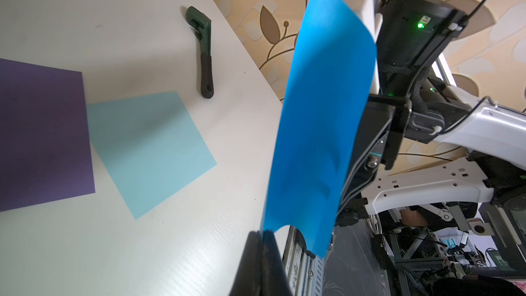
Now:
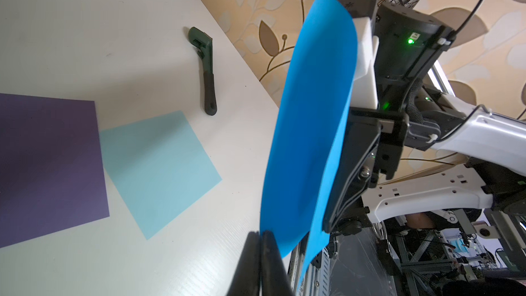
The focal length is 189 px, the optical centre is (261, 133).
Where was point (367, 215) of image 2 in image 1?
[365, 206]
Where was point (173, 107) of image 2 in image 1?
[168, 86]
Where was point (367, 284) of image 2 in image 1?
[361, 276]
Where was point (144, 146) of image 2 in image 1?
[135, 124]
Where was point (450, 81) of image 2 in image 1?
[453, 74]
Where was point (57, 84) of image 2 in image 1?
[41, 51]
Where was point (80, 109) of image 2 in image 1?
[67, 79]
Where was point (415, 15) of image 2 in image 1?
moved
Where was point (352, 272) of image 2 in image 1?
[347, 264]
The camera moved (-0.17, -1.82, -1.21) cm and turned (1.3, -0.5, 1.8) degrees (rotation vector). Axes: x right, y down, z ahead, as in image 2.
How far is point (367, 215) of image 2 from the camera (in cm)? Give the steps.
Match in image 1: (365, 206)
Lens distortion: small
Corrected for the turn = (365, 206) rotated by (-1.3, 0.5, -1.8) degrees = (370, 208)
Disparity in y = 208 - 215 = -7 px, too small to triangulate
Depth by eye ≈ 40.4 cm
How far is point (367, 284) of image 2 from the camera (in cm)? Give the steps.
Match in image 1: (361, 276)
Lens distortion: small, but non-square pixels can throw off triangulation
Depth by eye ≈ 58.0 cm
